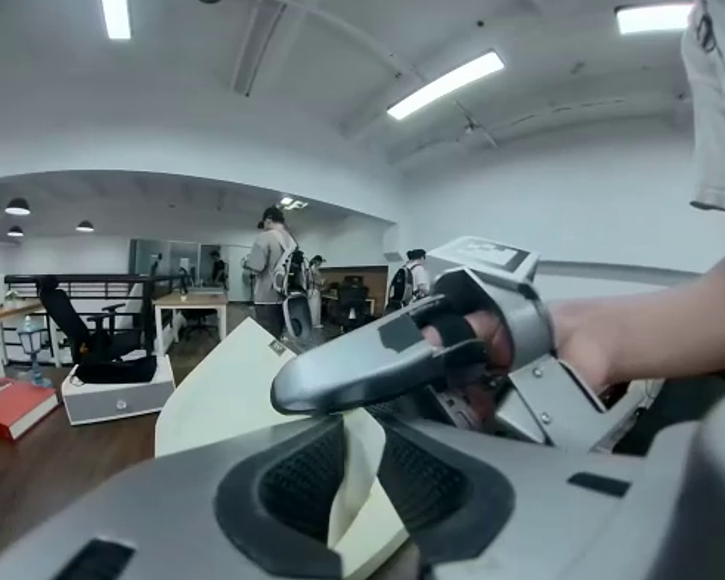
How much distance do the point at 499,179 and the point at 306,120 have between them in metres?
2.66

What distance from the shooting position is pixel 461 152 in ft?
9.15

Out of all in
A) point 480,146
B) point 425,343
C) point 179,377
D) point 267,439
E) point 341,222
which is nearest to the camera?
point 267,439

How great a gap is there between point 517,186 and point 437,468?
123.66 inches

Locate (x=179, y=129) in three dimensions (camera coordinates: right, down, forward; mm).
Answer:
(-2048, -1870, 1783)

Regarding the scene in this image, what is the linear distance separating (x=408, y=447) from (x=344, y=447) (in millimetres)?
35

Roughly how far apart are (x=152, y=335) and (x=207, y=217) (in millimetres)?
3574

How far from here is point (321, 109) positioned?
8.631 feet

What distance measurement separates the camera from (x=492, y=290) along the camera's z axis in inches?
4.10

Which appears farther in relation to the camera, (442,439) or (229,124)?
(229,124)

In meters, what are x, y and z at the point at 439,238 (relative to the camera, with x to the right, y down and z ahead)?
(1.125, -0.765, 3.153)

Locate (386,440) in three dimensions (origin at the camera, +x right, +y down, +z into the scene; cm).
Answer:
(1.1, 7.0, 9.0)

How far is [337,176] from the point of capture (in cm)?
300.7

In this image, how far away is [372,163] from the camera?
3.34m

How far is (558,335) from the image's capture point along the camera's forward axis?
98 mm

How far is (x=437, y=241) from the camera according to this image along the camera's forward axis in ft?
10.41

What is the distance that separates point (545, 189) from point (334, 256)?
3970mm

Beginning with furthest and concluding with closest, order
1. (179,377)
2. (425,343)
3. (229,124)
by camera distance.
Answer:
(229,124) → (179,377) → (425,343)

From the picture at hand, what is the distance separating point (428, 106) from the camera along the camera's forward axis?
218.4cm

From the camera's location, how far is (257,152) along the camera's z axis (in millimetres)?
2353

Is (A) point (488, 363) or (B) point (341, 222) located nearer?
(A) point (488, 363)

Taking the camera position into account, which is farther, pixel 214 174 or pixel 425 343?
pixel 214 174

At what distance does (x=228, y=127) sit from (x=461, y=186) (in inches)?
121.98
